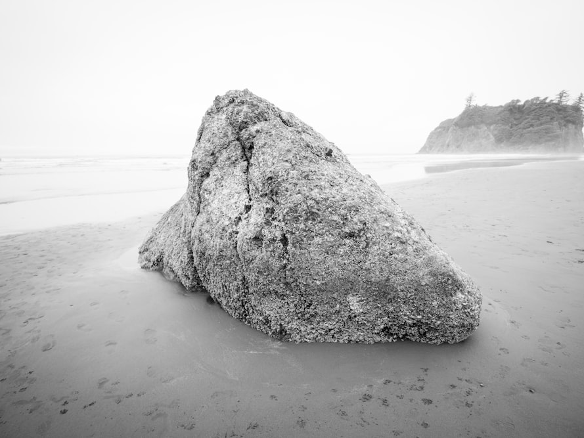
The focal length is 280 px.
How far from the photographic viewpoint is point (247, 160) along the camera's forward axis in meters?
3.43

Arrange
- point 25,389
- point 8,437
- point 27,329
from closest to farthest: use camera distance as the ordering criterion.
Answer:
1. point 8,437
2. point 25,389
3. point 27,329

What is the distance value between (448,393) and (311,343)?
1169 millimetres

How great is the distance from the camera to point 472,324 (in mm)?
2606

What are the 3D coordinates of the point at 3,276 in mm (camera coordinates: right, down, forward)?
(-4402, 871, 4387)

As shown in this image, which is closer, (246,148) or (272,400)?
(272,400)

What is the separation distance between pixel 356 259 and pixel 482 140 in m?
72.5

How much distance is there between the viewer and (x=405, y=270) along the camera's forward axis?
8.47ft

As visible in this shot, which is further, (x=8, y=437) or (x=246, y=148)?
(x=246, y=148)

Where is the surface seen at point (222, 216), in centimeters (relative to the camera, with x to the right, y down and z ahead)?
(-77, -3, 316)

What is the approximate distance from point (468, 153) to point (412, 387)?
211 ft

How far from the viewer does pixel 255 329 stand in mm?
2942

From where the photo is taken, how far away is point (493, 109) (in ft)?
217

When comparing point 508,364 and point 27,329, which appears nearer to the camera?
point 508,364

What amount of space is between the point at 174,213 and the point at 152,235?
25.2 inches

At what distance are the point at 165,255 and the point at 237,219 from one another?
6.22 ft

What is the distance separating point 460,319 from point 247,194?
7.97 feet

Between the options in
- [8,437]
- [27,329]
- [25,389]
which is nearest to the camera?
[8,437]

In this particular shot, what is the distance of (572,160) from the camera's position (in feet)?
79.7

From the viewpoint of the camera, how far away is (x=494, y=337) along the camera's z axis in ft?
8.90

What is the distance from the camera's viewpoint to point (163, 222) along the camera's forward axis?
4712mm

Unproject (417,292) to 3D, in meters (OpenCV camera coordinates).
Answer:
(1.14, 0.67, 2.57)

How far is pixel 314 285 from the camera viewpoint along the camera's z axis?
8.82ft
